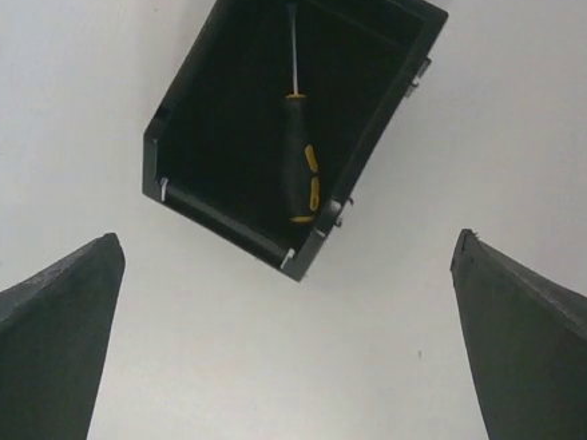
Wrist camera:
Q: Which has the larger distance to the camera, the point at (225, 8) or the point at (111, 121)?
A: point at (111, 121)
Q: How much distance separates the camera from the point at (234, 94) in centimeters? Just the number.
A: 38.8
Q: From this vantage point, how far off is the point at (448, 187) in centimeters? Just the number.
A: 38.6
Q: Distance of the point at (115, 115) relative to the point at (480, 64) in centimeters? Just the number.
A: 25.3
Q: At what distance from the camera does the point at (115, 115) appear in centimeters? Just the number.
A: 40.2
